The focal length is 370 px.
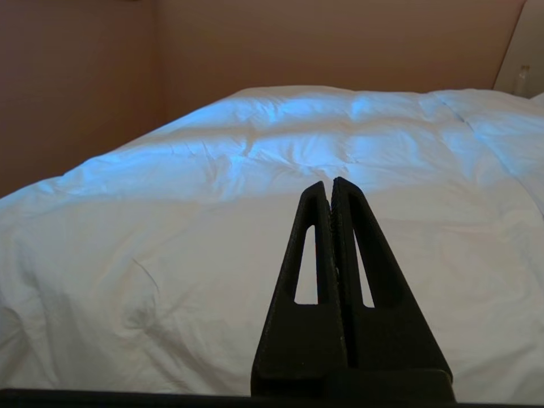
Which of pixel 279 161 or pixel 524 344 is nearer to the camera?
pixel 524 344

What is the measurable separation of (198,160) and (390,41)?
1.974 meters

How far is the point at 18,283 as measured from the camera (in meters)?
0.685

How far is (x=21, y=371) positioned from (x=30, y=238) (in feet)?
0.797

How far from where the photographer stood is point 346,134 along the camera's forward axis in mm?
1266

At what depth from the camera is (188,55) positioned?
279.6cm

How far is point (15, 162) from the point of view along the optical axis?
1.748 m

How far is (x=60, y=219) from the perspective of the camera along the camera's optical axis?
30.26 inches

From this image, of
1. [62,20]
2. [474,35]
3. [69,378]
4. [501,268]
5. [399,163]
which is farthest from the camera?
[474,35]

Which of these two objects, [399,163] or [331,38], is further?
[331,38]

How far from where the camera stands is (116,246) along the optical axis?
28.03 inches

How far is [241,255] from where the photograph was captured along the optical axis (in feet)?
2.203

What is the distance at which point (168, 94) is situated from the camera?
9.703 feet

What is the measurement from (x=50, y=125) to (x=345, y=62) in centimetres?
183.4

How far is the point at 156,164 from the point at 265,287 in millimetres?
569

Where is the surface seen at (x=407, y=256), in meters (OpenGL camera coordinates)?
(0.234, -0.091, -0.630)

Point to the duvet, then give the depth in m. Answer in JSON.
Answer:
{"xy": [161, 255], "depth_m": 0.689}

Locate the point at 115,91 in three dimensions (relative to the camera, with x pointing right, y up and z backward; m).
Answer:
(-0.960, 0.691, -2.381)
